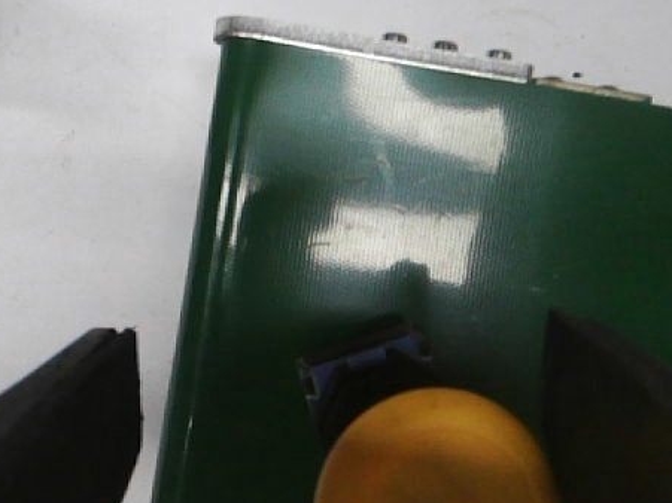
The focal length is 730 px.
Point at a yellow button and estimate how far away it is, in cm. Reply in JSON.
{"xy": [435, 497], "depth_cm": 11.0}
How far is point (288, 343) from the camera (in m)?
0.183
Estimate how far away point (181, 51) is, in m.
0.251
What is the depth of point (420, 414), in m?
0.115
